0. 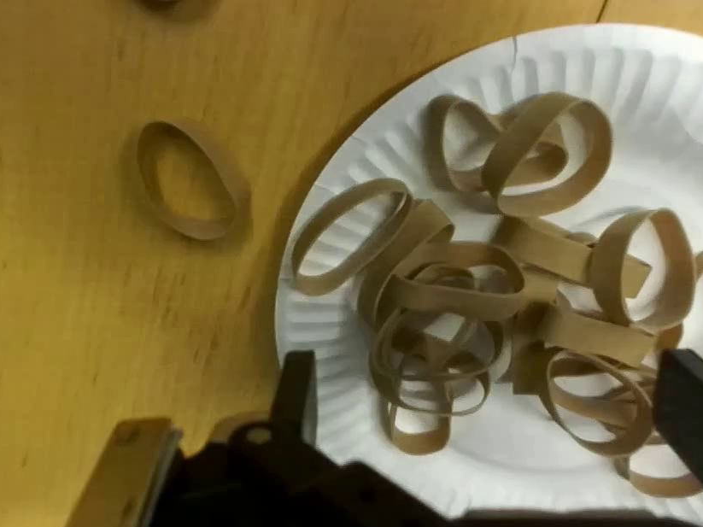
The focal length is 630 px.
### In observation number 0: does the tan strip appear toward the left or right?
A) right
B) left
B

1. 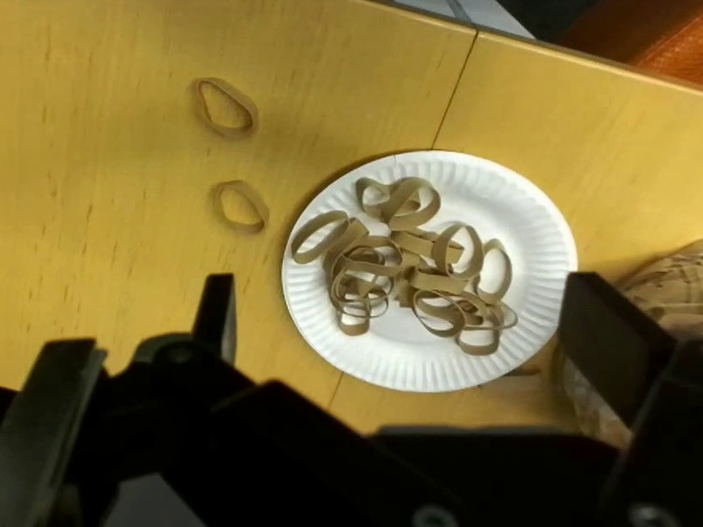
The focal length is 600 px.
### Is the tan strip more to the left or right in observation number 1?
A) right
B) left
B

